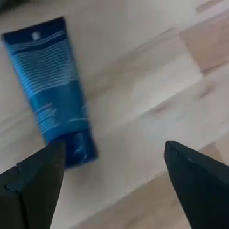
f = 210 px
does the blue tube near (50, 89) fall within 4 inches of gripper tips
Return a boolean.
True

